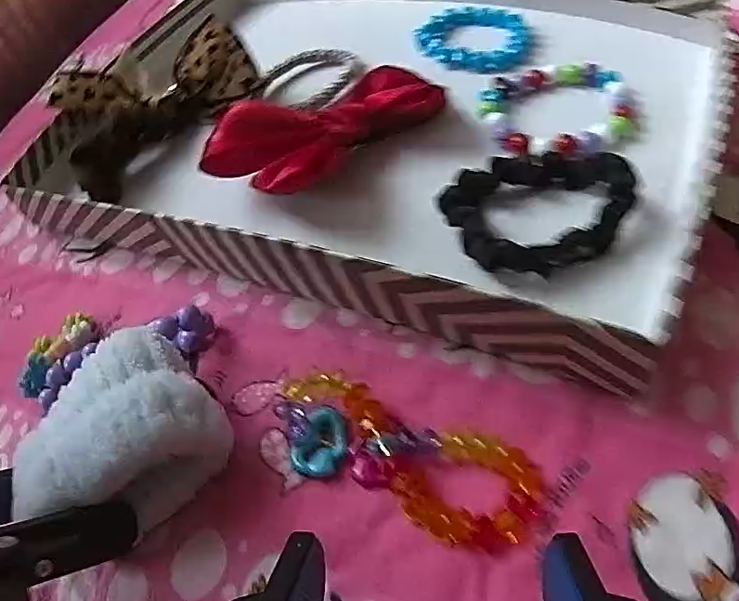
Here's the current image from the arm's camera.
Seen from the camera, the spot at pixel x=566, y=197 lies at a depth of 21cm.
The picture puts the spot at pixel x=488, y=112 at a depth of 24cm.
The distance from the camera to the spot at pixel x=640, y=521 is 14cm.
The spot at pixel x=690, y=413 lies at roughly 15cm from the camera.
